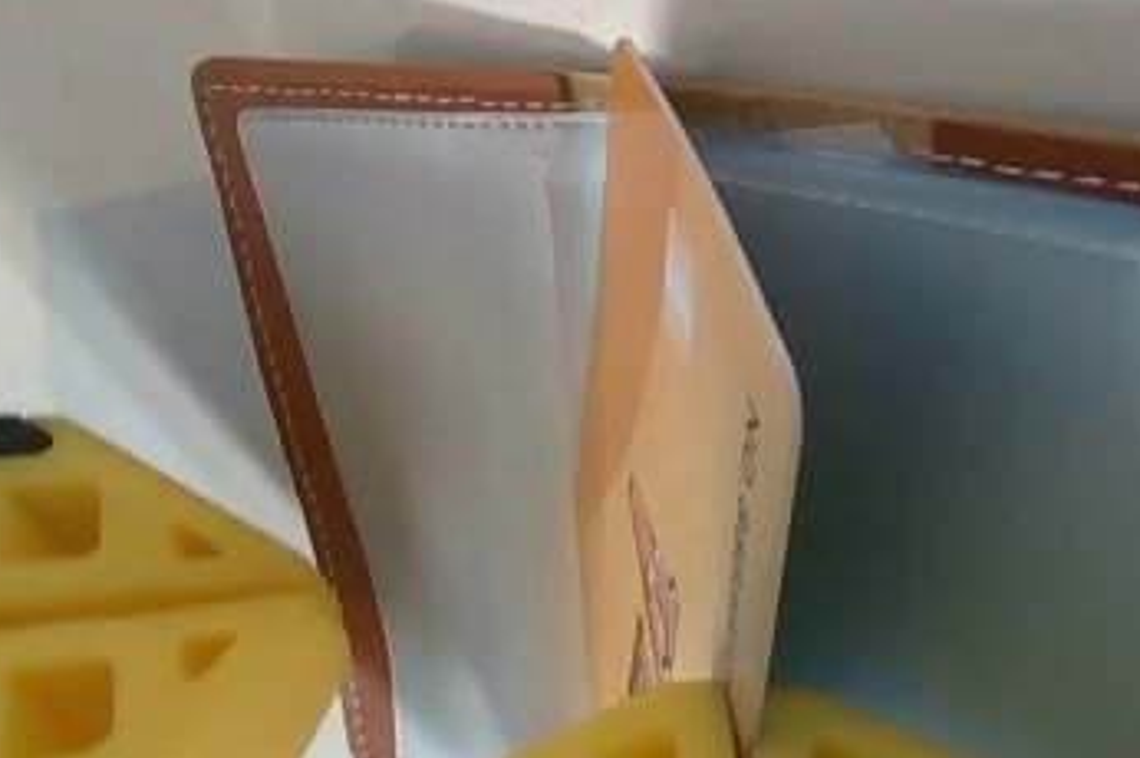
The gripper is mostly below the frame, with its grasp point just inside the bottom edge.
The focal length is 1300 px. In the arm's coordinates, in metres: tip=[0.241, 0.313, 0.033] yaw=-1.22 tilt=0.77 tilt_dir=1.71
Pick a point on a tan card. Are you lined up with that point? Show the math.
Tan card: pixel (690, 393)
Going straight down, the gripper lands at: (812, 707)
Error right in the image ≈ -0.007 m
Error up in the image ≈ 0.026 m
Image right, in the arm's axes = (cos(yaw), sin(yaw)) = (cos(-1.22), sin(-1.22)) = (0.344, -0.939)
Image up, in the arm's axes = (-sin(yaw), cos(yaw)) = (0.939, 0.344)
Move = error right · image right + error up · image up = -0.007 · (0.344, -0.939) + 0.026 · (0.939, 0.344) = (0.022, 0.016) m
Goal = tip + move = (0.241, 0.313) + (0.022, 0.016) = (0.263, 0.329) m
Distance to move = √(0.022² + 0.016²) = 0.027 m
Lined up (within 0.02 m)? 0.027 ≥ 0.02, so no
